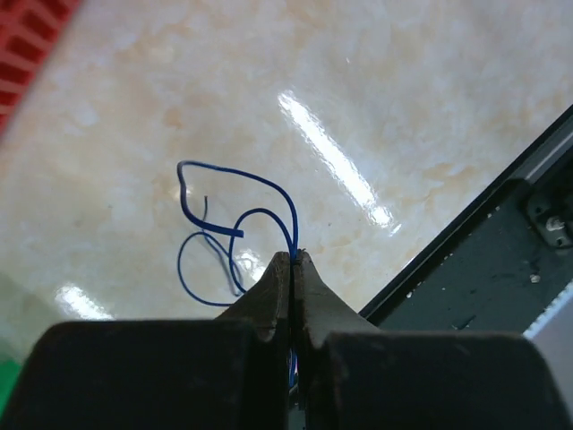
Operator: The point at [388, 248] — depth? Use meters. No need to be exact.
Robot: about 0.29 meters
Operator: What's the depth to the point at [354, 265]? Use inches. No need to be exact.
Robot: about 11 inches
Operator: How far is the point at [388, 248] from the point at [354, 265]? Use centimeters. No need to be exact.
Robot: about 3 centimeters
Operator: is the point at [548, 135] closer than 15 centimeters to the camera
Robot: no
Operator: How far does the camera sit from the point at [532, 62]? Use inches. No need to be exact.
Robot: about 12 inches
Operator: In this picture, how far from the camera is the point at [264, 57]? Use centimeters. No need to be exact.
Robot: about 25 centimeters
